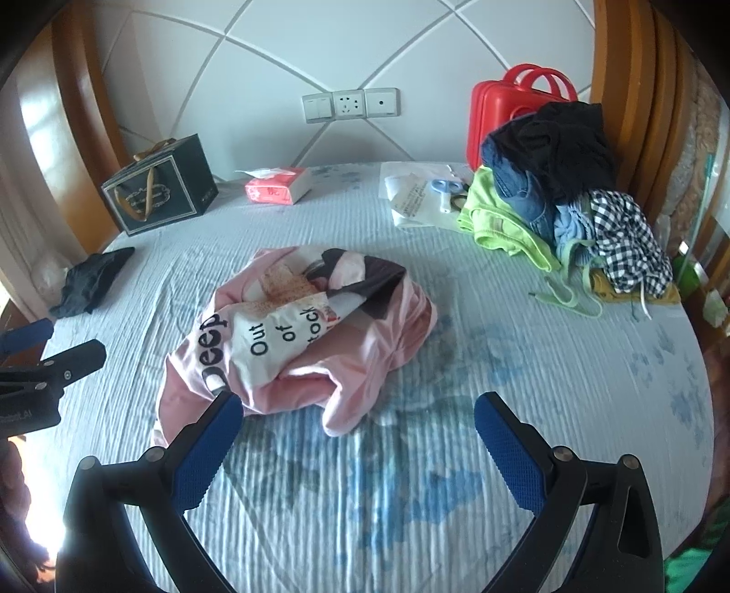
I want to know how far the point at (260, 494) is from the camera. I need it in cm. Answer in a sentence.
Relative to the camera, the point at (260, 494) sits at a depth of 21.4cm.

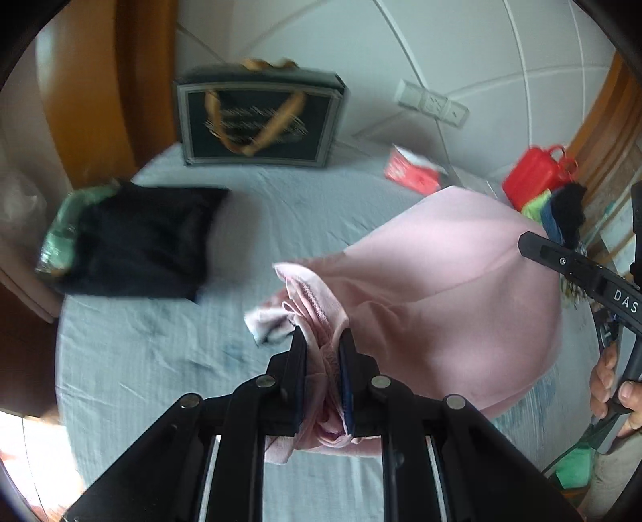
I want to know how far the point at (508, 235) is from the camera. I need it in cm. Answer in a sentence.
Relative to the camera, the point at (508, 235) sits at a depth of 14.3cm.

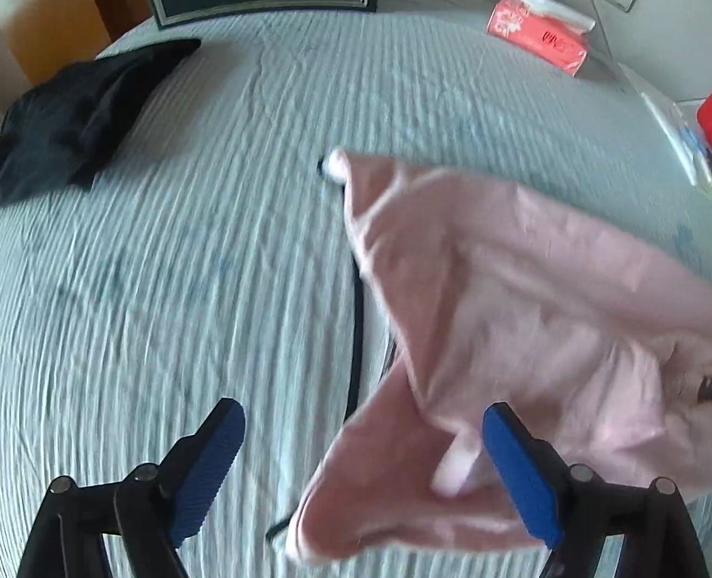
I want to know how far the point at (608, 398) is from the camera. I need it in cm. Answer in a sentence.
Relative to the camera, the point at (608, 398) sits at a depth of 14.0cm.

